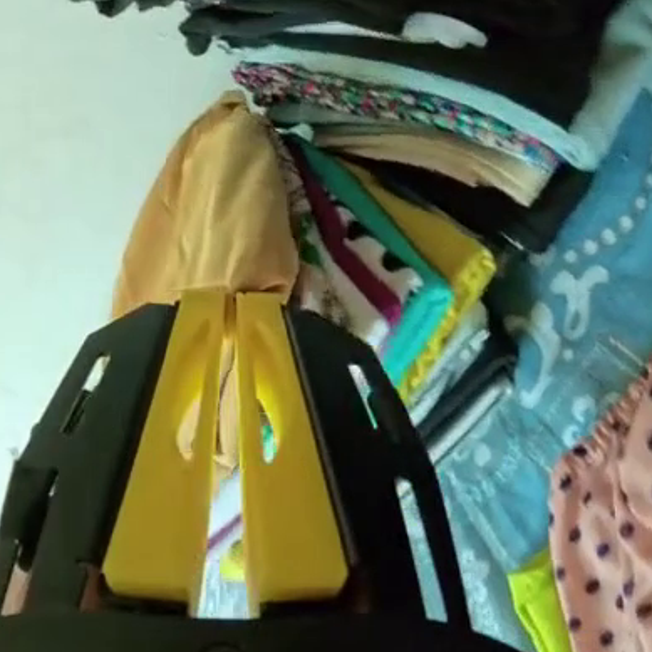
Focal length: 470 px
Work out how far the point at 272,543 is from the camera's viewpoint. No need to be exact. Approximately 7 centimetres
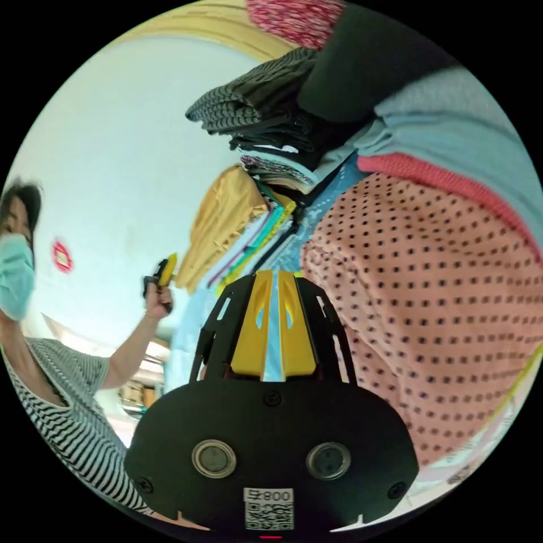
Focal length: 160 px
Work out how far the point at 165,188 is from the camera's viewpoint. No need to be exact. Approximately 60 centimetres
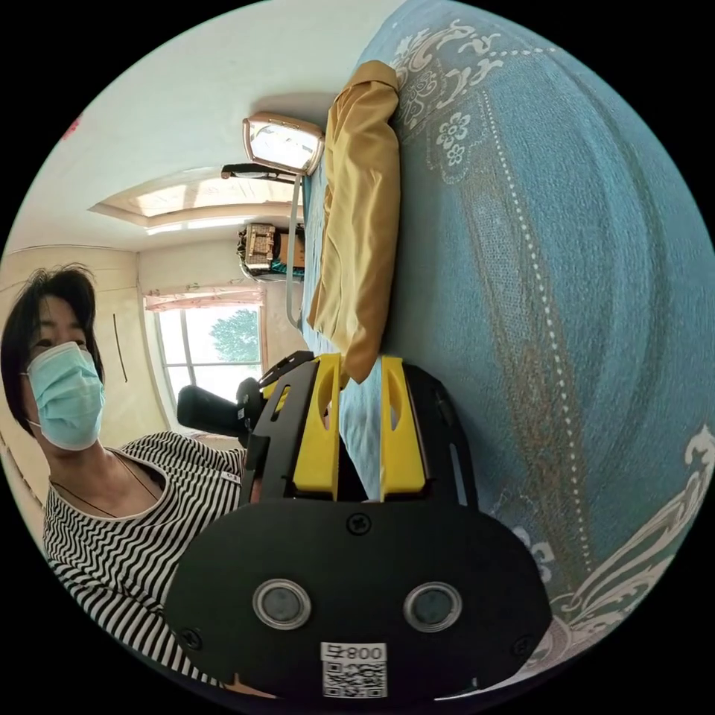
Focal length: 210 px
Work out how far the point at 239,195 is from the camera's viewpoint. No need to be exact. Approximately 144 centimetres
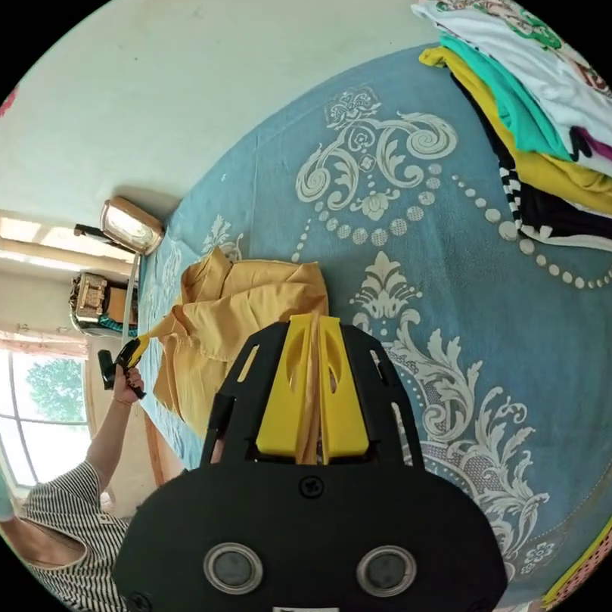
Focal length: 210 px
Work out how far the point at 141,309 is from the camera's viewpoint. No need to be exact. Approximately 118 centimetres
